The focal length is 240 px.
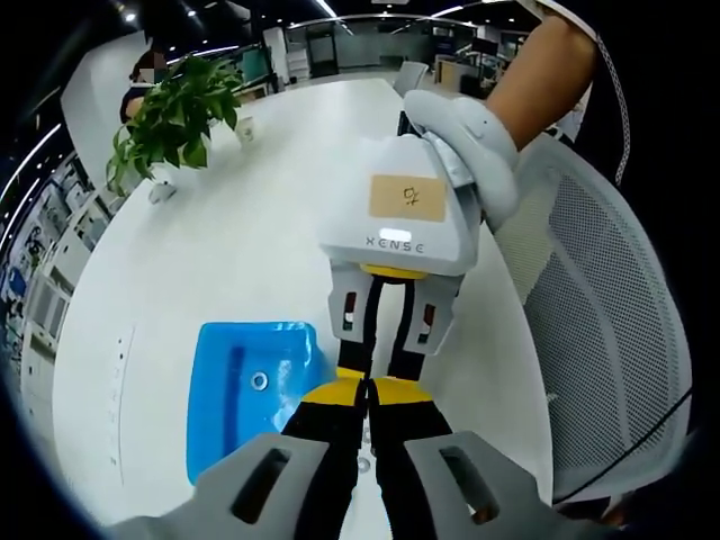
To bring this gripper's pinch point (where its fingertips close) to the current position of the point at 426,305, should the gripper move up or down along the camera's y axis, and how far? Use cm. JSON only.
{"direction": "up", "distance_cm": 3.7}

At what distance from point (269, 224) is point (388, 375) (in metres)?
0.290

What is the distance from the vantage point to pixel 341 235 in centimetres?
7.9

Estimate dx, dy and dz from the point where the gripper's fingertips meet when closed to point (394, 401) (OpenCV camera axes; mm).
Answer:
(8, -8, -34)

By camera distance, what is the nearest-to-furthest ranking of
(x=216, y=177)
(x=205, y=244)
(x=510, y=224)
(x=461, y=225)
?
(x=461, y=225), (x=510, y=224), (x=205, y=244), (x=216, y=177)

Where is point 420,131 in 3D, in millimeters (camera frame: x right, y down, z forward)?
(23, -57, 83)

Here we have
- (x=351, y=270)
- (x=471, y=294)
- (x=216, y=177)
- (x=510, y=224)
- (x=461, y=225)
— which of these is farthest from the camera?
(x=216, y=177)

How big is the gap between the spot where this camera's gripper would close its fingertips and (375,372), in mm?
100

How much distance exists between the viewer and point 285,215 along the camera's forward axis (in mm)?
352

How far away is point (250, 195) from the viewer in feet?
1.322

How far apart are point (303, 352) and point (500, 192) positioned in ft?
0.696

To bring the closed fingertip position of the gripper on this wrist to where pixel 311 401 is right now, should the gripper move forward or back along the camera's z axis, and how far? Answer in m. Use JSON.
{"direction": "back", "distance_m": 0.035}

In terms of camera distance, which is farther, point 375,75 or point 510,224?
point 375,75

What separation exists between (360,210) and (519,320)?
240 millimetres

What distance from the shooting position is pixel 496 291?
0.246 metres

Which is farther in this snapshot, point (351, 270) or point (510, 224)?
point (510, 224)

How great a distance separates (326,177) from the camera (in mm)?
409

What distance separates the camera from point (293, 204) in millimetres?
368

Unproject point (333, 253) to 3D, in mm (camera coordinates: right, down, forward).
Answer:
(-11, -6, 85)

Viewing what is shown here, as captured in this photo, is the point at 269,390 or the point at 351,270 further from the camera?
the point at 269,390

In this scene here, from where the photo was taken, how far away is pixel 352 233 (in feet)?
0.254

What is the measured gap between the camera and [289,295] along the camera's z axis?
0.266 m

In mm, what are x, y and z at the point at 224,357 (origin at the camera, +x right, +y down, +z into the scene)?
(-147, 91, 207)

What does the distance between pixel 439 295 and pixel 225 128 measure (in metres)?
1.143

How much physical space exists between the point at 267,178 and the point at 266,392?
402 millimetres

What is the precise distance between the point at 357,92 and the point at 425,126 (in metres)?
1.114

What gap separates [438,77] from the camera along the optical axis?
132.96 inches
